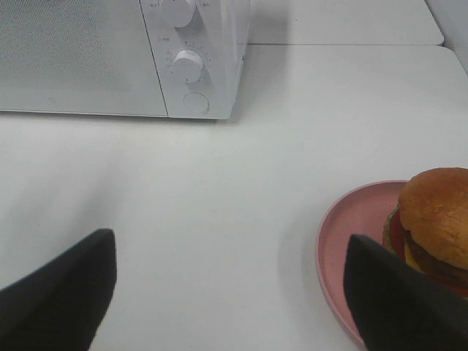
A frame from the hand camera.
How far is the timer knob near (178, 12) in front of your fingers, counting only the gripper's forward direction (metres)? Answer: 0.341 m.
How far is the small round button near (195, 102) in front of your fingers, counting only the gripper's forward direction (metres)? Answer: 0.415 m.
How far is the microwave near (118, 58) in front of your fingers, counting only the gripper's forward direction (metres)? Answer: 0.397 m.
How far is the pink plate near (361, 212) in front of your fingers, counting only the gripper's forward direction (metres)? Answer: 0.254 m.
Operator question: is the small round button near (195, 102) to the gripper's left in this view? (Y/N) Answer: Y.
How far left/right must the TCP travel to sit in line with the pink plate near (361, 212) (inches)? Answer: Right 5.4 in.
